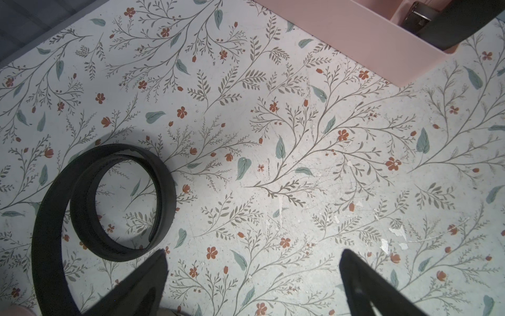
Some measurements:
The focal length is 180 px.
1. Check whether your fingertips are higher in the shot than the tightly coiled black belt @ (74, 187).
no
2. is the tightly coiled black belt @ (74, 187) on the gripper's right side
no
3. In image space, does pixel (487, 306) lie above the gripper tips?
no
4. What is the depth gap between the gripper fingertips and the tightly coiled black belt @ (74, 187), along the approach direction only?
about 13.6 cm
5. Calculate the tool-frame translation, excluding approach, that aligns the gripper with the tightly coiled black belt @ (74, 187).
left: 24.3 cm, down: 5.5 cm
